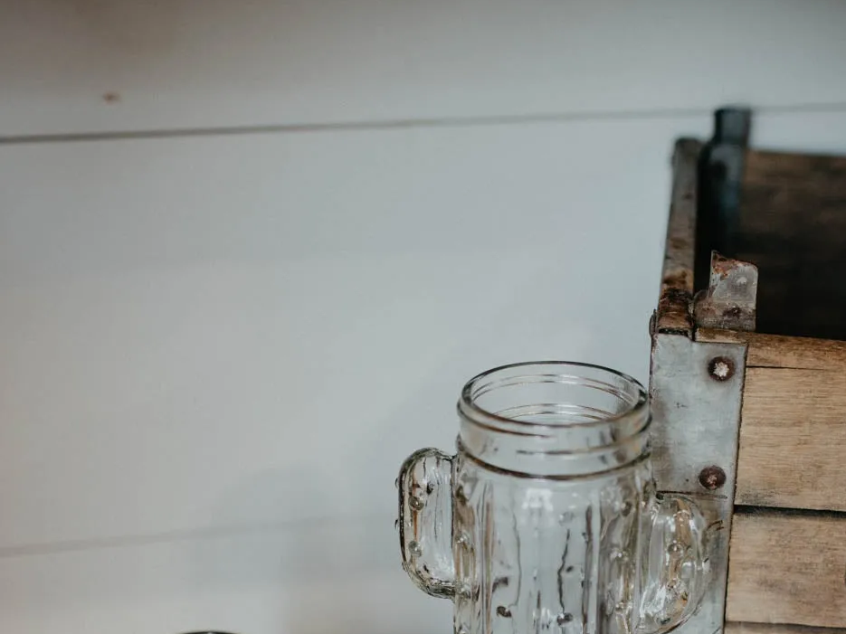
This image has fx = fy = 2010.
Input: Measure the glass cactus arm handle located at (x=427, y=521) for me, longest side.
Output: 2.0 inches
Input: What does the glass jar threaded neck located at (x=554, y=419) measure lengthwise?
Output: 2.5 inches
